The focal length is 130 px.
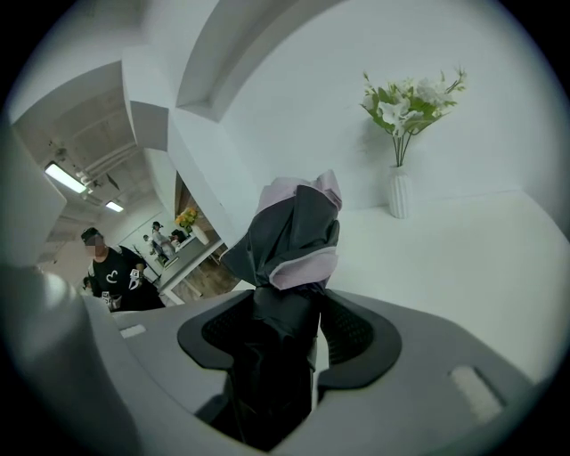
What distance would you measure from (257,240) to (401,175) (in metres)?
0.316

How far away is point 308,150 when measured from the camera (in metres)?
0.375

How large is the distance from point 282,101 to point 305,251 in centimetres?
44.5

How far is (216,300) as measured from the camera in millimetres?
82

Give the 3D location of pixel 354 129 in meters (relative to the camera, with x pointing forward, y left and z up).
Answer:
(0.268, -0.169, 0.238)

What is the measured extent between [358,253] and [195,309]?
0.942ft

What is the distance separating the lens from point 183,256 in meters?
1.219

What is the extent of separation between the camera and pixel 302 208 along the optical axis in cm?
10.7

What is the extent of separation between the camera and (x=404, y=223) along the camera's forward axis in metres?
0.251

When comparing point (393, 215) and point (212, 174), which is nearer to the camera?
point (393, 215)

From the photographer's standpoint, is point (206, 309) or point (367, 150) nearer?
point (206, 309)

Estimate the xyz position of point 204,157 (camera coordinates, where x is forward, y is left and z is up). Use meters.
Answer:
(0.477, 0.343, 0.288)

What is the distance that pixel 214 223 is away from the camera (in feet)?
2.537

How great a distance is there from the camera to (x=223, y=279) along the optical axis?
193.2 centimetres

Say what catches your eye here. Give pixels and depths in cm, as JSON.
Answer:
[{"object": "folded umbrella", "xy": [296, 234], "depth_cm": 10.1}]

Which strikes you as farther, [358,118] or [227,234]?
[227,234]

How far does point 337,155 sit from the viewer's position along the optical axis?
33.5 cm

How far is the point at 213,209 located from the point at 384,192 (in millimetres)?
710
